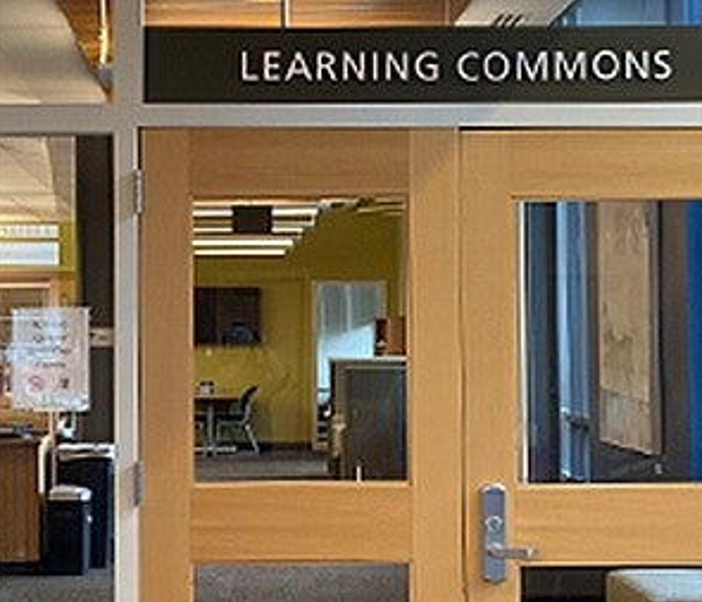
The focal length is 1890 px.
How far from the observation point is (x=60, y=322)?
5474 millimetres

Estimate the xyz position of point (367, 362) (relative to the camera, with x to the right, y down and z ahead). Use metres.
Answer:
(0.05, 0.18, 5.47)

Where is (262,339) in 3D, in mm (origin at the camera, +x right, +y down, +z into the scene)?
(-244, 107, 5273)

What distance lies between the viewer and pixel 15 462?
5453 millimetres

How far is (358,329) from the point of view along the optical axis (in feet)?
18.0

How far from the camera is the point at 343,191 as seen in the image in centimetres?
547

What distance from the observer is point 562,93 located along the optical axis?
5470 millimetres

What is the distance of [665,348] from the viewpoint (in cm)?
543

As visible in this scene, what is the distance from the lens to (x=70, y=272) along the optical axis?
5498 mm

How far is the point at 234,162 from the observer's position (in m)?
5.46

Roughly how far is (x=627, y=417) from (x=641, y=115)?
0.87 m

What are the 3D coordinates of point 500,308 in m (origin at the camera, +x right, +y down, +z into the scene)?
(0.43, 0.02, 5.46)

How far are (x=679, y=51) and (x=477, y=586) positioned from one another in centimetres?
165

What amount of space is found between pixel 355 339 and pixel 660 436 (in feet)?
3.03

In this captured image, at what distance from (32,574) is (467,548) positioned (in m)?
1.25

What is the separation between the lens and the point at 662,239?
17.9 ft

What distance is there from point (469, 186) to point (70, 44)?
122 cm

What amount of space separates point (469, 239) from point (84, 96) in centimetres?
117
